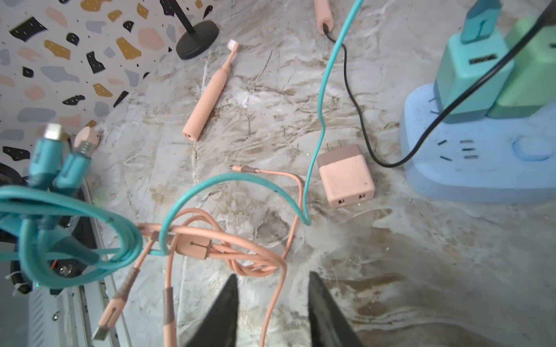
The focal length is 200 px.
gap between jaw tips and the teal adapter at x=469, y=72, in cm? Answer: 16.4 centimetres.
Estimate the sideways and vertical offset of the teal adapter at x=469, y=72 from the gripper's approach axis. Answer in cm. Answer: Right by 12.0 centimetres; up by 8.6 centimetres.
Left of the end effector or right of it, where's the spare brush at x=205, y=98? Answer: Left.
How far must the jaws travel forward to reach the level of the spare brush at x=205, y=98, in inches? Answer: 10.6 inches.
